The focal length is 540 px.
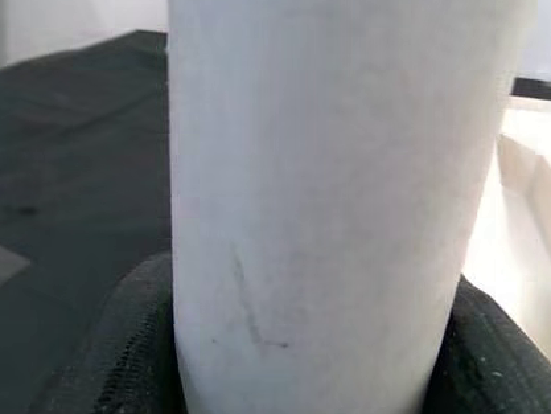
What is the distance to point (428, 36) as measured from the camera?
0.050 metres

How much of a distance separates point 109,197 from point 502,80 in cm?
27.4

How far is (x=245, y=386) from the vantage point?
0.203 feet

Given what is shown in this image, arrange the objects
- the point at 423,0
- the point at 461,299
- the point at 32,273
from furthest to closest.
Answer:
the point at 32,273 > the point at 461,299 > the point at 423,0

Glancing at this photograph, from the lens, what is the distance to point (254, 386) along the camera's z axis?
61mm

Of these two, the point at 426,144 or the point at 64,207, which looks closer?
the point at 426,144

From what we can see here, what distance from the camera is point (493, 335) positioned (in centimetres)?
7.0

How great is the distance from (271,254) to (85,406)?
0.092ft

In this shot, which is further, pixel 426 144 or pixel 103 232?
pixel 103 232

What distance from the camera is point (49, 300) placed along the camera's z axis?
0.227 m

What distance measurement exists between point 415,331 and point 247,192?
0.025 meters

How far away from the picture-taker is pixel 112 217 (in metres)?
0.286

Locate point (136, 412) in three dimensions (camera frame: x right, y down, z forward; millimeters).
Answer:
(-16, 23, 59)

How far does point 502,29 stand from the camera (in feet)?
0.173

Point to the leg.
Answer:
(348,165)

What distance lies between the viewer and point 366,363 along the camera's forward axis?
0.197 feet

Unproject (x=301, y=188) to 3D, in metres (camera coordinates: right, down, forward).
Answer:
(0.003, -0.002, 0.053)

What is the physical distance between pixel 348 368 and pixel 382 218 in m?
0.018
